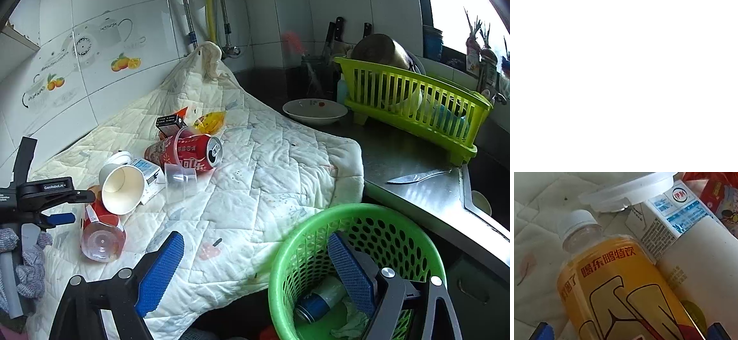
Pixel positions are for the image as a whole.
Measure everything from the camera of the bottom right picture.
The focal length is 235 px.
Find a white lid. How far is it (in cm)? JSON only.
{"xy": [628, 186], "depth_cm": 16.9}
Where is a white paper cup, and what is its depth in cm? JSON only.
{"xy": [727, 281], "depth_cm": 12.5}
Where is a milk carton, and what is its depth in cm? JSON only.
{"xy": [674, 216], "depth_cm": 19.5}
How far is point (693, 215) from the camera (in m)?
0.205
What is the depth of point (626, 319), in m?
0.116
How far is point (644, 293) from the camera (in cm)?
12.2
